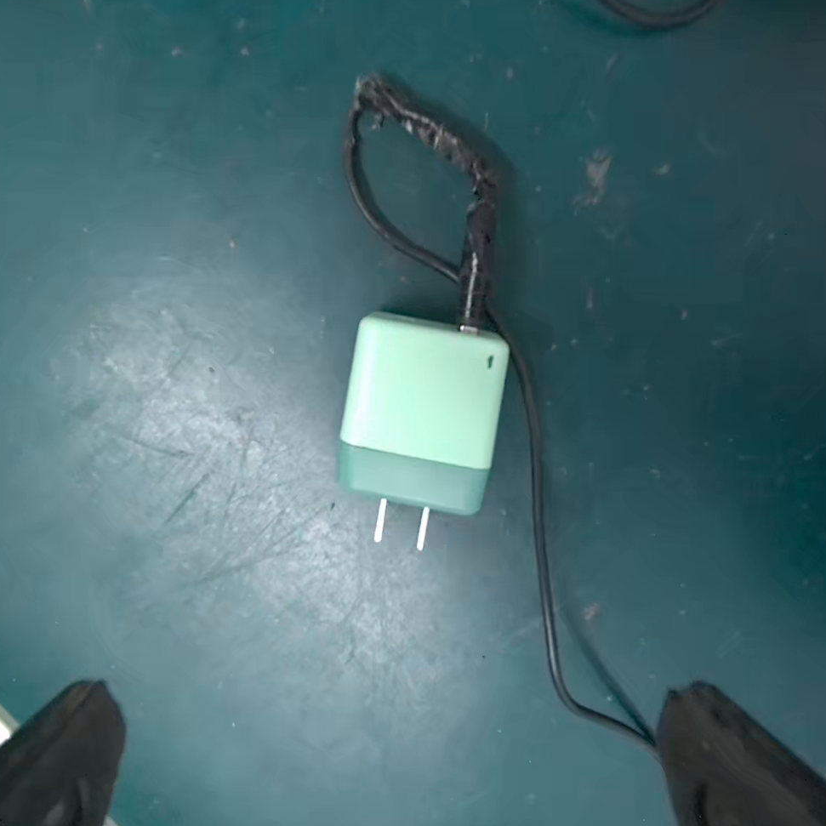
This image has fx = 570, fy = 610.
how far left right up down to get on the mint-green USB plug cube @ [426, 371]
Right by 0.008 m, then up by 0.025 m.
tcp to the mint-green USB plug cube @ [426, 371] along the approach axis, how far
0.077 m.
